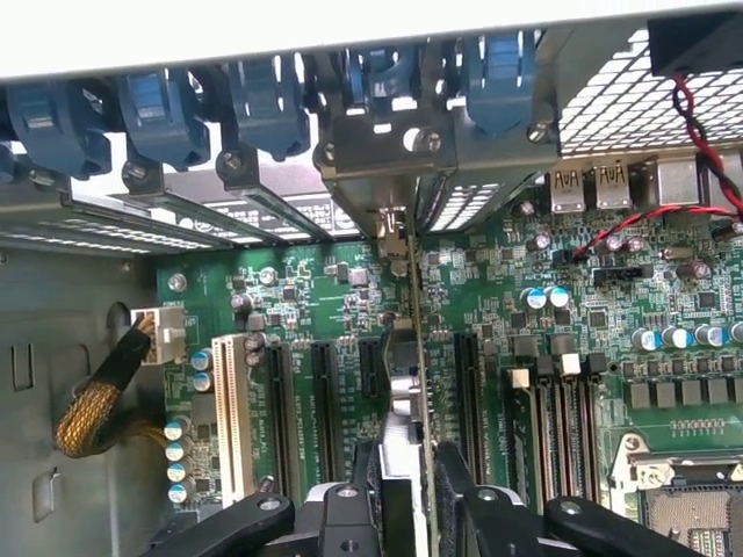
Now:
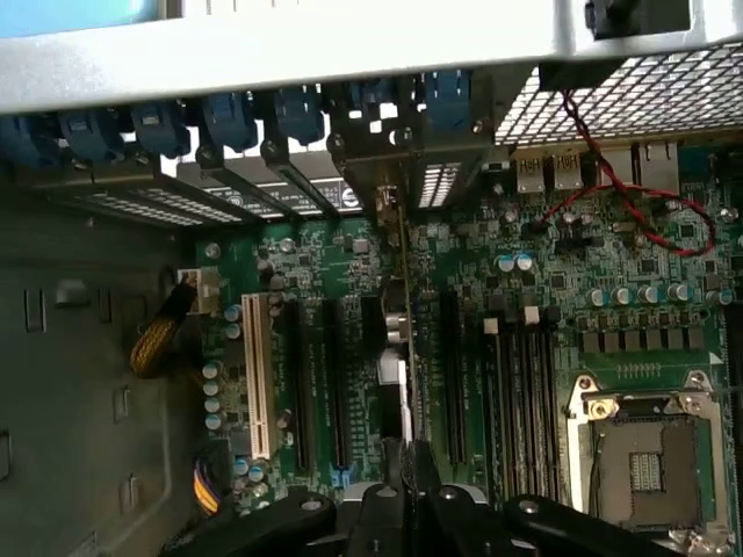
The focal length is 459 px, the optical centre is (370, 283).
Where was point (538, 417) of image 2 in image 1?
[575, 484]
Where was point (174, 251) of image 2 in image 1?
[129, 282]
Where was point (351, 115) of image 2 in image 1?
[349, 112]
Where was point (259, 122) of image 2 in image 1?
[213, 125]
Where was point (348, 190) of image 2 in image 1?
[341, 211]
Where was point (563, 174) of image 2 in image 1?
[607, 190]
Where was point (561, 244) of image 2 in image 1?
[601, 274]
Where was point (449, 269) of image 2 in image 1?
[466, 305]
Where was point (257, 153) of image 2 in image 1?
[211, 169]
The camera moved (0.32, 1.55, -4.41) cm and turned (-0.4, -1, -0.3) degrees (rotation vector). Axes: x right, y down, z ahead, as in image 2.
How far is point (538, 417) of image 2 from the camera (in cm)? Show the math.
In image 1: (575, 484)
Lens distortion: small
With the camera's turn undone = (575, 484) rotated by (0.4, 1, 0.3) degrees = (583, 483)
Shift in y = 483 − 417 = 66 px
Pixels from centre = 483 − 283 = 200 px
Depth = (focal length × move down − pixels from centre × move ahead) ÷ shift = (459 × 1.55 − 200 × (-4.41)) ÷ 66 = (711.45 − (-882)) ÷ 66 = 1593.45 ÷ 66 = 24.1 cm
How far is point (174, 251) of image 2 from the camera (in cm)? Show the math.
In image 1: (129, 282)
Lens distortion: small
With the camera's turn undone = (129, 282) rotated by (0.4, 1, 0.3) degrees = (139, 278)
Shift in x = 139 − 174 = -35 px
Pixels from centre = 139 − 370 = -231 px
Depth = (focal length × move right − pixels from centre × move ahead) ÷ shift = (459 × 0.32 − (-231) × (-4.41)) ÷ (-35) = (146.88 − 1018.71) ÷ (-35) = -871.83 ÷ (-35) = 24.9 cm
